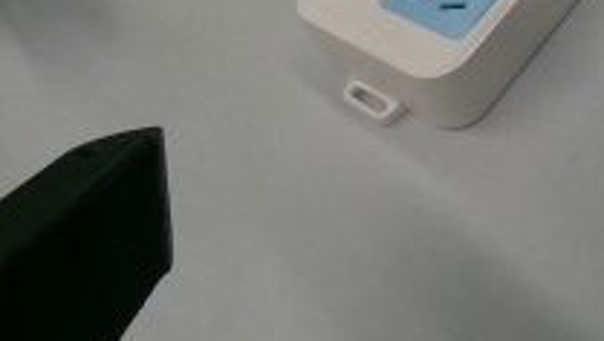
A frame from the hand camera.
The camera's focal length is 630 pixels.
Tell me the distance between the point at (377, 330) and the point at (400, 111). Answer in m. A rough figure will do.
0.07 m

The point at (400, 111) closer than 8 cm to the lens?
no

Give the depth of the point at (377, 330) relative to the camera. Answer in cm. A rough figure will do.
17 cm

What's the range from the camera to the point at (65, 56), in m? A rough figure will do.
0.31 m

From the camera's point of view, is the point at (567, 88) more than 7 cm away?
yes

